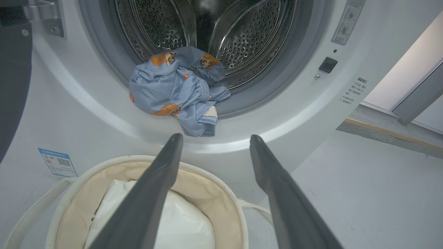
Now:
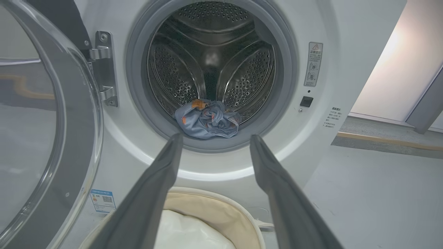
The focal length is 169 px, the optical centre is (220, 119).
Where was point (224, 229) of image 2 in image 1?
[202, 204]
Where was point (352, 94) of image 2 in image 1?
[385, 64]
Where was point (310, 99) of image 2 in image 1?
[334, 62]
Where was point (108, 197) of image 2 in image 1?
[65, 160]
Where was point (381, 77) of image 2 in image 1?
hidden
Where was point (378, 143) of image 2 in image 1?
[364, 129]
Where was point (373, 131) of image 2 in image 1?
[362, 117]
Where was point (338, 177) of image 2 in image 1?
[322, 158]
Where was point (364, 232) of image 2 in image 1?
[339, 213]
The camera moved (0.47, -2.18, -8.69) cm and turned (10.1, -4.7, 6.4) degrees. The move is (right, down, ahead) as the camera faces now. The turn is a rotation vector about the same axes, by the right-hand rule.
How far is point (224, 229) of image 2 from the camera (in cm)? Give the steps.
Same point in image 1: (202, 204)
Lens distortion: small
With the camera's turn undone = (202, 204) rotated by (-10.1, 4.7, -6.4) degrees = (227, 246)
Shift in y = 246 - 229 = 17 px
Pixels from centre = 246 - 119 = 127 px
Depth = (focal length * move down - pixels from centre * move ahead) / shift = (169 * (-2.18) - 127 * (-8.69)) / 17 = (-368.42 - (-1103.63)) / 17 = 735.21 / 17 = 43.2 cm
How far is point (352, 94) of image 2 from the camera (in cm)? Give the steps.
Same point in image 1: (385, 64)
Lens distortion: too large to triangulate
Depth ≈ 33.1 cm
